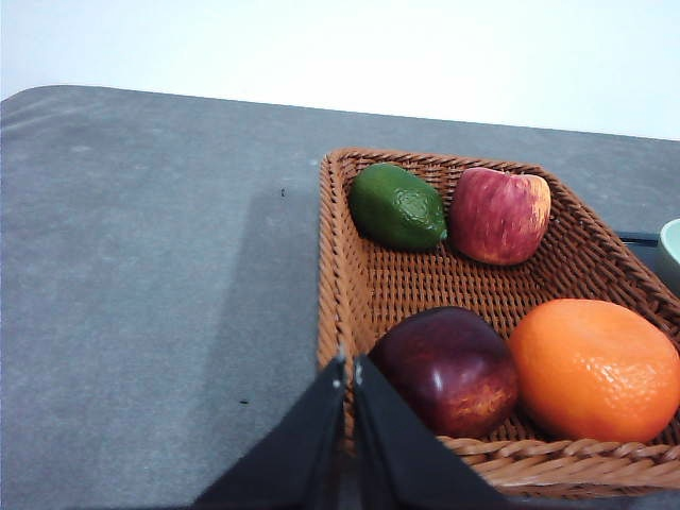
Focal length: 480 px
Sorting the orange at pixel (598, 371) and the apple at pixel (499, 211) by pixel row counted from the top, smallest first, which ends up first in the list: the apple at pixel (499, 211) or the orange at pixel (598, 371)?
the apple
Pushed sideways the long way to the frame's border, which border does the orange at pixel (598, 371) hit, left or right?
left
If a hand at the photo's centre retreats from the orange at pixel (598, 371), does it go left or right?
left
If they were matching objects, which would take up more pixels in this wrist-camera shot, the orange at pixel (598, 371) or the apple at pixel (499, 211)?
the orange
